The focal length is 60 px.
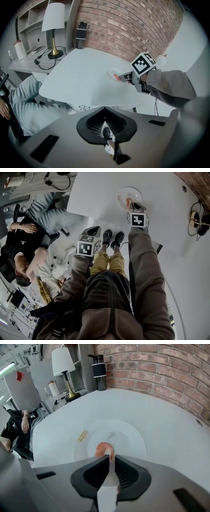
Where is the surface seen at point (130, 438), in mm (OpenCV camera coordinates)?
(56, 24, 125)

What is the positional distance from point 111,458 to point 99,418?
121 mm

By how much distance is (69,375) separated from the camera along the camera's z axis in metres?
0.476

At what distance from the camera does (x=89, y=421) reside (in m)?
0.189

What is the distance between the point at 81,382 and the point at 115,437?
77.3cm

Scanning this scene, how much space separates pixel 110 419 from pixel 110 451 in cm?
8.2

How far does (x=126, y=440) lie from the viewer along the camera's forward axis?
125 mm

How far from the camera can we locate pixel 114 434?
138 mm

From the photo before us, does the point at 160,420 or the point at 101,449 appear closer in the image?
the point at 101,449

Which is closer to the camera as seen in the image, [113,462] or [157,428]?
[113,462]

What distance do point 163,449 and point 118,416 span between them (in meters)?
0.154

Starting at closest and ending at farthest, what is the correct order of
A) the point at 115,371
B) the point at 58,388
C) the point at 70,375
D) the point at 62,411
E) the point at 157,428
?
the point at 157,428 → the point at 62,411 → the point at 115,371 → the point at 70,375 → the point at 58,388

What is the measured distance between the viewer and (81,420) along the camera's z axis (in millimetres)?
198

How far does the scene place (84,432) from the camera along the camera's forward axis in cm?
14.8

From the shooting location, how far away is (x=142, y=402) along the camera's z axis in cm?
24.4

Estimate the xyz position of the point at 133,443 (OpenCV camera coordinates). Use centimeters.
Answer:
(5.9, 3.2, 11.7)

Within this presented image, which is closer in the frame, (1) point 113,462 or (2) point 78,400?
(1) point 113,462

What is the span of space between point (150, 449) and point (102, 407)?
0.705ft

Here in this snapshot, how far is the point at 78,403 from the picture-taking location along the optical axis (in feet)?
0.997

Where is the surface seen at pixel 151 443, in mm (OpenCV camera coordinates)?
(104, 36, 116)

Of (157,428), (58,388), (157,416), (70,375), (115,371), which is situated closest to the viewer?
(157,428)

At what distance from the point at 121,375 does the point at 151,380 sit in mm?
208

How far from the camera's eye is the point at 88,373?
376mm
